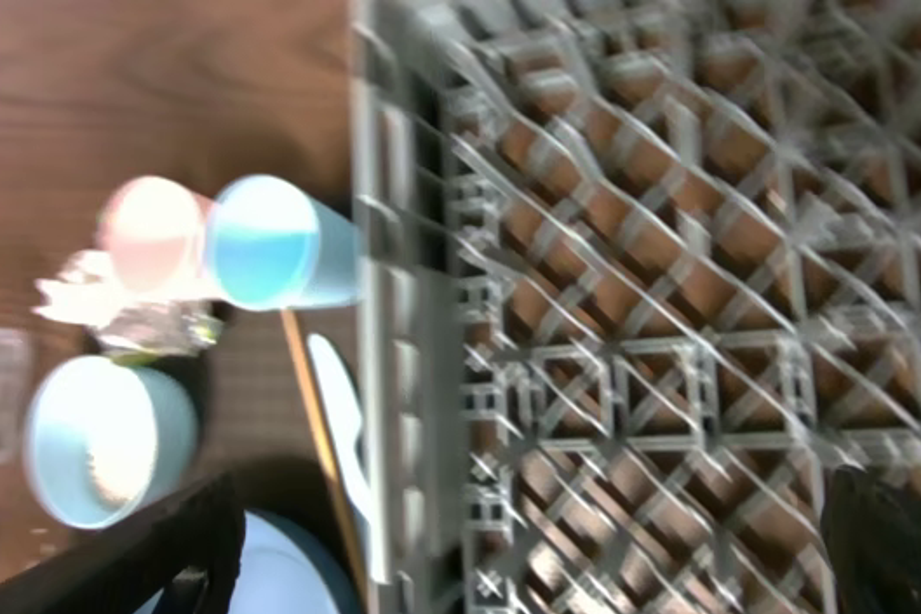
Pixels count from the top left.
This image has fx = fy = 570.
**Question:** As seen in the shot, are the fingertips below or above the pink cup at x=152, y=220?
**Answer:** The fingertips appear below the pink cup at x=152, y=220 in the shot.

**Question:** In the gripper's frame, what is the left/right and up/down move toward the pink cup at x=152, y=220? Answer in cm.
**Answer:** To center the pink cup at x=152, y=220 on the tool axis, the gripper moves 24.7 cm to the left and 2.5 cm down.

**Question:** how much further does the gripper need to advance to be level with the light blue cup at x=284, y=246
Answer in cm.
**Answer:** It's 27.6 cm.

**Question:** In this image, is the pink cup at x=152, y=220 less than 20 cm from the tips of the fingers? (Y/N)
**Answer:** N.

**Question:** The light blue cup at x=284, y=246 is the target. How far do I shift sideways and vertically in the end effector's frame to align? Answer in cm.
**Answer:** You'd move 16.5 cm to the left and 4.3 cm down.

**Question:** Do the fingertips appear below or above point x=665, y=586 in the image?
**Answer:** The fingertips appear above point x=665, y=586 in the image.

